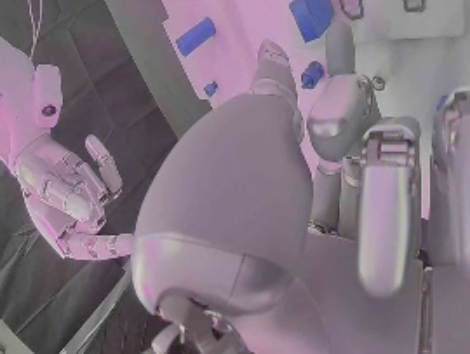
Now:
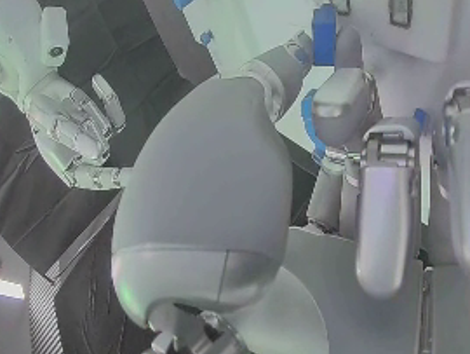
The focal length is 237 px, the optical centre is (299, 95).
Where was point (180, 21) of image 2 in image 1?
[181, 82]
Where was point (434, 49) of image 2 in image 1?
[452, 24]
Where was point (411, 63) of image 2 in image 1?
[429, 50]
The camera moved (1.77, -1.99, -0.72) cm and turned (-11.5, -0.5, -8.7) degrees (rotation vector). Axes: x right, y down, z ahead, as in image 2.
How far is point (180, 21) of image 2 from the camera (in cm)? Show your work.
Match in image 1: (181, 82)
Lens distortion: too large to triangulate
Estimated depth ≈ 40.6 cm
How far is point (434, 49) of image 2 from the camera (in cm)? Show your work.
Match in image 1: (452, 24)
Lens distortion: too large to triangulate
Estimated depth ≈ 10.7 cm
